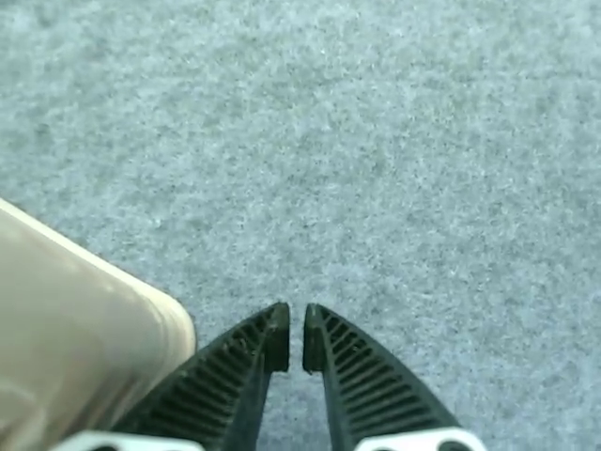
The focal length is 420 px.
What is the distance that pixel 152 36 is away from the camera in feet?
0.489

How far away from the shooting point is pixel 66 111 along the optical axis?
0.461 ft

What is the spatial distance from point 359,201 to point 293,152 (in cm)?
2.9

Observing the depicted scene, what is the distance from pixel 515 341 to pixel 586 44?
0.127 metres

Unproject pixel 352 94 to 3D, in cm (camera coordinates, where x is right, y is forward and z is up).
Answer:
(1.5, 15.7, 4.9)

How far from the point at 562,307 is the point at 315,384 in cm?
9.5

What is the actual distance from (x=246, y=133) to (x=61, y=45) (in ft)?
0.225

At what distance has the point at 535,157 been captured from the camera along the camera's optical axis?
16.4 centimetres

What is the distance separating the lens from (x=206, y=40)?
0.498ft

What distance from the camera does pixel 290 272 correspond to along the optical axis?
0.143m

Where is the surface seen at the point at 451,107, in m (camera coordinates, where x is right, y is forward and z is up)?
(0.053, 0.162, 0.045)

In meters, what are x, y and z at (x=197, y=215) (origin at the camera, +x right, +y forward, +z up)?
(-0.038, 0.141, 0.004)

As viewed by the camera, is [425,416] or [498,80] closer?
[425,416]

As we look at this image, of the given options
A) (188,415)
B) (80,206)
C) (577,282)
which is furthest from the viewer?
(577,282)

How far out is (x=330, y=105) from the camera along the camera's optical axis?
0.508ft

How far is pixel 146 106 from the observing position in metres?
0.145

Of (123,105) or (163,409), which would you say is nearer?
(163,409)

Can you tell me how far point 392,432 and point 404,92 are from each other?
0.403ft

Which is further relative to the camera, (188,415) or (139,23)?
(139,23)

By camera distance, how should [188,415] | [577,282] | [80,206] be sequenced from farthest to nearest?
[577,282], [80,206], [188,415]

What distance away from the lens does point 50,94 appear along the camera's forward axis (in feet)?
0.462

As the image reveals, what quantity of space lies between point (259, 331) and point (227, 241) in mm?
44

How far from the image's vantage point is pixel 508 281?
0.505 feet
